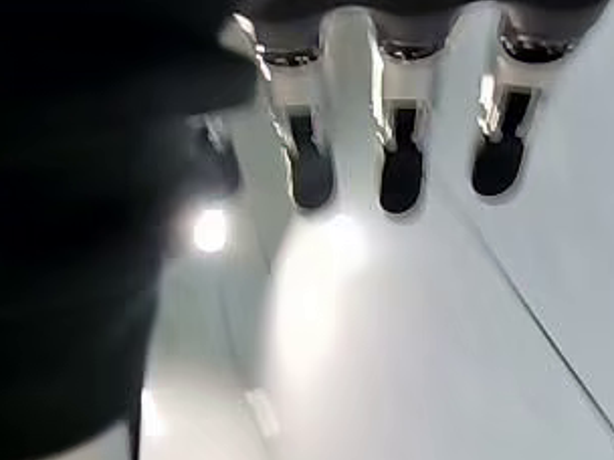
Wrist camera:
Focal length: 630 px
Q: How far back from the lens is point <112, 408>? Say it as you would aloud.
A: Six centimetres.
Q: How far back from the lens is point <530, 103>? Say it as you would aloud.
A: Sixteen centimetres.
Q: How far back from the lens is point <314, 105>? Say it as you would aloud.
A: Eighteen centimetres.
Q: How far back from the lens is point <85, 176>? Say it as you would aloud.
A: Six centimetres.
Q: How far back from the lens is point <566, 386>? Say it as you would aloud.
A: Sixty-six centimetres.
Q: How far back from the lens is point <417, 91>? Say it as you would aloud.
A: Eighteen centimetres.
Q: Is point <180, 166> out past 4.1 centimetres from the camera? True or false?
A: True.
